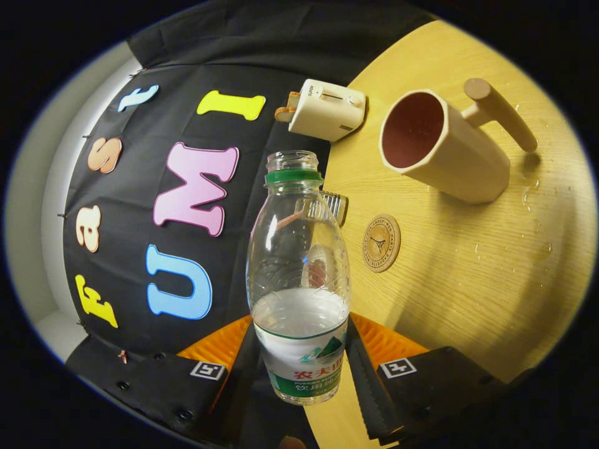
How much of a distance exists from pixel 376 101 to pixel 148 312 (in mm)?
1083

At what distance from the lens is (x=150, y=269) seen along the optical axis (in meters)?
0.590

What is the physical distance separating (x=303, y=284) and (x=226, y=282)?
25.13 inches

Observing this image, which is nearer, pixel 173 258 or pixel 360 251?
pixel 360 251

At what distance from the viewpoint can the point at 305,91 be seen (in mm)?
351

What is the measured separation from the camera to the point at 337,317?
0.317 feet

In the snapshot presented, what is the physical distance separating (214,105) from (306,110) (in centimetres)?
52.9

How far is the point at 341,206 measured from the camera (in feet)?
1.345

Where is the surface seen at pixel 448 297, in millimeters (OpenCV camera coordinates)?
(136, 75, 139)

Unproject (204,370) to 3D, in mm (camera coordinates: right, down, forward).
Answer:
(-42, 72, 59)

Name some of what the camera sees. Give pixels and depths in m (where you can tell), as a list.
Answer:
- wooden table (480,268)
- round coaster (381,243): 0.266 m
- small cream toaster (328,109): 0.366 m
- beige cup (440,146)

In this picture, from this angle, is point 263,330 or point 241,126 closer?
point 263,330

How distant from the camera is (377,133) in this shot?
1.112ft

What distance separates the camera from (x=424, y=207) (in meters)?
0.206

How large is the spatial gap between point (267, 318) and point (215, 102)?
2.933ft

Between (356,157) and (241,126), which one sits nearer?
(356,157)

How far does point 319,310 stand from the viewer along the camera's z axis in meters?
0.094

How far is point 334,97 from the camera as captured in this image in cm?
35.8
